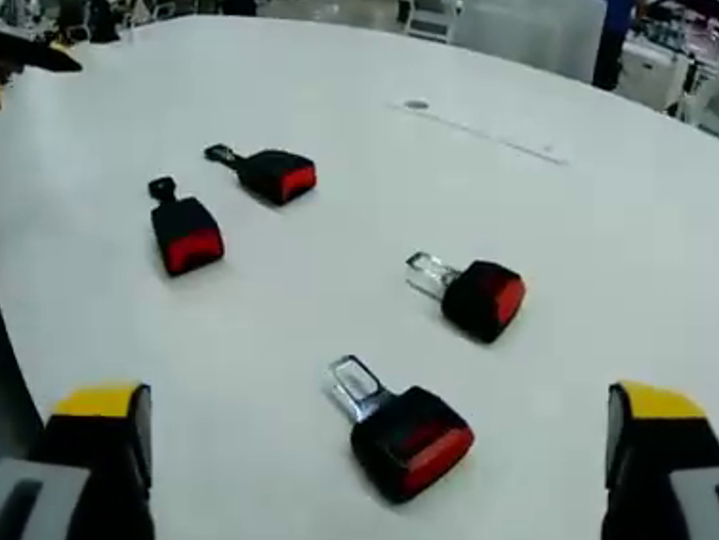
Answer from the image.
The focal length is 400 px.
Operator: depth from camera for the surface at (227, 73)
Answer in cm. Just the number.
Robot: 70.3
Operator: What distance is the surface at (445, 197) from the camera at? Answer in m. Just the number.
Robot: 0.388
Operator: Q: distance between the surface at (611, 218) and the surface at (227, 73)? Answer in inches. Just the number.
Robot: 28.3
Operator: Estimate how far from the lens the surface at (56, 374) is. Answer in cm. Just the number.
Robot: 20.4
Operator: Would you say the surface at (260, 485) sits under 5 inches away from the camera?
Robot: no
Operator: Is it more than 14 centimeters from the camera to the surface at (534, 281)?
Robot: yes
